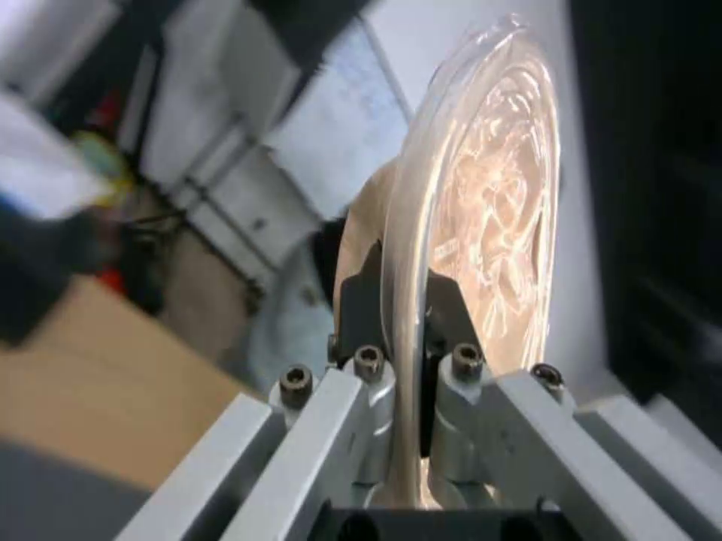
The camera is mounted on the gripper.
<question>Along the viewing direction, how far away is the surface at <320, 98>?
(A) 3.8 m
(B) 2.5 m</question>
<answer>B</answer>
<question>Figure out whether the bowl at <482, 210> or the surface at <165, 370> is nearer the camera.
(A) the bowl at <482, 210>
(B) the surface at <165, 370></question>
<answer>A</answer>
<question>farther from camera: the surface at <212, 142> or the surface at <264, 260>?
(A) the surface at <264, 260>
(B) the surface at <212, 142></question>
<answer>A</answer>
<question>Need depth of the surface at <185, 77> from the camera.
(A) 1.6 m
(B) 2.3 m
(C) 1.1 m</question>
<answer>B</answer>
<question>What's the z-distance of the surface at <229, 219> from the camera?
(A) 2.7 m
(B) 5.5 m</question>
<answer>A</answer>
